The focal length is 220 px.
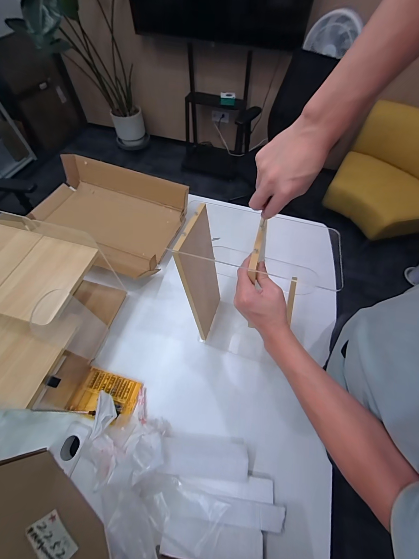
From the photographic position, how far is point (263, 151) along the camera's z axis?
0.330 m

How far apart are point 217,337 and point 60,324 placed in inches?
16.57

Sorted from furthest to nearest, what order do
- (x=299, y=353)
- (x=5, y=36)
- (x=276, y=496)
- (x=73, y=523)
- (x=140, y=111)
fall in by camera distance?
(x=140, y=111)
(x=5, y=36)
(x=276, y=496)
(x=73, y=523)
(x=299, y=353)

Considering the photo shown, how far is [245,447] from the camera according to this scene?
0.541m

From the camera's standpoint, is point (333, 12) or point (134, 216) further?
point (333, 12)

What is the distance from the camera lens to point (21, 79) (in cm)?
188.8

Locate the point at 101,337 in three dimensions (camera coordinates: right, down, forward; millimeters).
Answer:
(-314, 170, 652)

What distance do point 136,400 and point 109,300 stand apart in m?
0.303

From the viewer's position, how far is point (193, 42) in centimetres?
163.1

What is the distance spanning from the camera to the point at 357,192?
169.8cm

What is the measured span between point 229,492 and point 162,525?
15.0 cm

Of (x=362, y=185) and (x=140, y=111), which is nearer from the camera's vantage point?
(x=362, y=185)

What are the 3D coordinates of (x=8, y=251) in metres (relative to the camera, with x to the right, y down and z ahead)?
(-0.460, -0.065, 0.511)

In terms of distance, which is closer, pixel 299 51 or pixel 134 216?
pixel 134 216

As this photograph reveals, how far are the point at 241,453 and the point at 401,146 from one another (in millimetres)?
2226

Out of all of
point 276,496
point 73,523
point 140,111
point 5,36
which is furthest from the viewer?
point 140,111

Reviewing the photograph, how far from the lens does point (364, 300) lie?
1475 millimetres

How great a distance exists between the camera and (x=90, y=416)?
0.561 metres

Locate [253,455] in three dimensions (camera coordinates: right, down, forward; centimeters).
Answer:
(11.1, 44.1, 56.1)

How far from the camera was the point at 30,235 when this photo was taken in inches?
21.46

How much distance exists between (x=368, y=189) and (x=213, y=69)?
154.1cm

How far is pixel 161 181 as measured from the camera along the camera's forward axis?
2.918 feet

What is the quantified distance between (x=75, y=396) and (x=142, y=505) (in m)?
0.291
